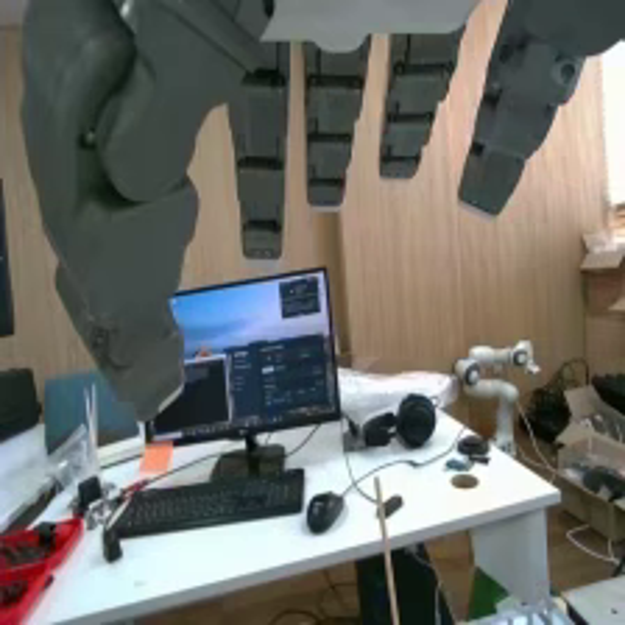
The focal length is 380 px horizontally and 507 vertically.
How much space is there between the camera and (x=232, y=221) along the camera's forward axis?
2.54 m

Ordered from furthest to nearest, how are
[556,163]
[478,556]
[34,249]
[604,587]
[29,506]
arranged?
1. [556,163]
2. [34,249]
3. [29,506]
4. [478,556]
5. [604,587]

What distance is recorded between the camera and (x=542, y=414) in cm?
272.3

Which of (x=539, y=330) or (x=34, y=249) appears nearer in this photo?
(x=34, y=249)

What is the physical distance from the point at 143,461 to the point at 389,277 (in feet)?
6.18

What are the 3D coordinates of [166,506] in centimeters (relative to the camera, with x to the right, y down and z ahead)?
(-35.0, 34.2, 88.5)

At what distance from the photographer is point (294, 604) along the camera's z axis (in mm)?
1572

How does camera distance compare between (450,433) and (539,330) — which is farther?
(539,330)

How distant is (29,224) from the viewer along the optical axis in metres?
2.49

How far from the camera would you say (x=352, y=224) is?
8.274 feet

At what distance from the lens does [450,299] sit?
8.570 ft

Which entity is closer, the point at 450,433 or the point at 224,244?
the point at 450,433

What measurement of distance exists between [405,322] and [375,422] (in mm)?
1562

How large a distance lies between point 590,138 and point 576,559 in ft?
7.65

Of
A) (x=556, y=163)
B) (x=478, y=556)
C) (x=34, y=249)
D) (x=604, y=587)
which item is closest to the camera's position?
(x=604, y=587)

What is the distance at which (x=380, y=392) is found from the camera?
1109 millimetres

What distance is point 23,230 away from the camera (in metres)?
2.49

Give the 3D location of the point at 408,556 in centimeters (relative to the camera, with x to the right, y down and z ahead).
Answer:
(24.7, 49.5, 101.8)

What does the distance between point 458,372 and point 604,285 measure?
1.19 metres

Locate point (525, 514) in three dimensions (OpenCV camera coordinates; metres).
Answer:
(0.409, 0.299, 0.740)

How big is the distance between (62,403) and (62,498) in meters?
1.50

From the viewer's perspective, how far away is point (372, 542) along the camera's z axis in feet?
2.29

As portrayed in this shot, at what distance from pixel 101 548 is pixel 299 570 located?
1.436 ft
